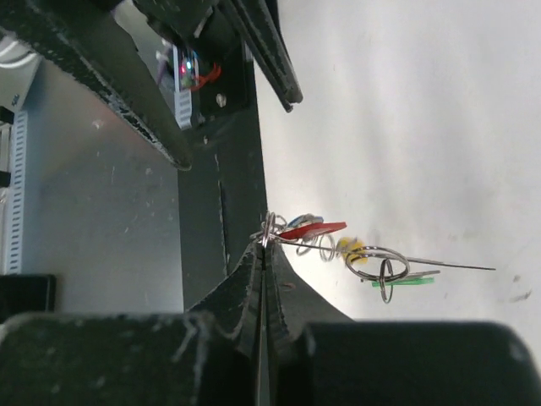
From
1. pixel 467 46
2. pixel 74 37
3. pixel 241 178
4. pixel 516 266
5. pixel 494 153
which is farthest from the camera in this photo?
pixel 241 178

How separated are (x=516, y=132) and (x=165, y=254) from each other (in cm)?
42.0

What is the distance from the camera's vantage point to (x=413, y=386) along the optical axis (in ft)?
0.10

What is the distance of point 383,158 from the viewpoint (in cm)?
38.8

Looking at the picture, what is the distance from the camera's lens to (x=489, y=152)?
13.69 inches

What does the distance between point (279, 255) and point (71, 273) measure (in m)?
0.53

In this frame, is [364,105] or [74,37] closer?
[74,37]

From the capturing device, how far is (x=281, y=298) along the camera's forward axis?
0.09m

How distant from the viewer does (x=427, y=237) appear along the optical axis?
14.09 inches

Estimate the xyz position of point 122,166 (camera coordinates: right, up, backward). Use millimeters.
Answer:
(-220, 55, -542)

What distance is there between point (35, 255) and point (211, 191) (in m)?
0.35

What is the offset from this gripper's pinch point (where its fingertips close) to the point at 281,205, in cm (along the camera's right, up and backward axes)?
(1.6, 1.7, -27.9)

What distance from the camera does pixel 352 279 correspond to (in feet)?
1.25

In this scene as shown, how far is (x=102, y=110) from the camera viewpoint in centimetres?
58.1

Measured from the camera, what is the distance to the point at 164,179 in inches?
19.89

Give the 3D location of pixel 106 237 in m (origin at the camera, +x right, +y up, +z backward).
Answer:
(-0.241, -0.050, -0.533)

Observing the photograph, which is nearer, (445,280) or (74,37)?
(74,37)

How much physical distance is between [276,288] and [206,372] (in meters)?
0.06

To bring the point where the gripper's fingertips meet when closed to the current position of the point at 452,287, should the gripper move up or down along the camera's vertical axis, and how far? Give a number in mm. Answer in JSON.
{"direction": "down", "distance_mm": 60}

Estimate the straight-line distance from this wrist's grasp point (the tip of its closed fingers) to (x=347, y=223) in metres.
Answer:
0.26

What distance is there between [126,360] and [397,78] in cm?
42.2

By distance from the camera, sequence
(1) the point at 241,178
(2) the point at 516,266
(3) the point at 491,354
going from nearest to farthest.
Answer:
(3) the point at 491,354, (2) the point at 516,266, (1) the point at 241,178

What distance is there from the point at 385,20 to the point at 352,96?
93 mm

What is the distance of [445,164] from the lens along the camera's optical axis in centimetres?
36.2

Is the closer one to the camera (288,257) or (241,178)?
(288,257)

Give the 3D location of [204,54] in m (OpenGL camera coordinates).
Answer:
(-0.087, 0.197, -0.485)

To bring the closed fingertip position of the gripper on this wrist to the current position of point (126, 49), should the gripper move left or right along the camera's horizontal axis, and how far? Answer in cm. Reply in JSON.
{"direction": "left", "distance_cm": 6.4}
